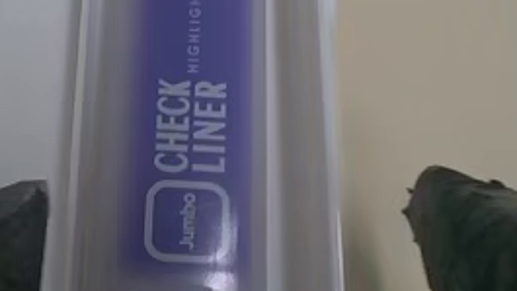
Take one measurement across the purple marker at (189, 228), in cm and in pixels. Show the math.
Actual size ≈ 2.6 cm
Endpoints: (86, 228), (264, 228)
Size in the image = 264 − 86 = 178 px
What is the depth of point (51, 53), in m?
0.131
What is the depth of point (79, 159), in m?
0.121
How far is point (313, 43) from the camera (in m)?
0.129
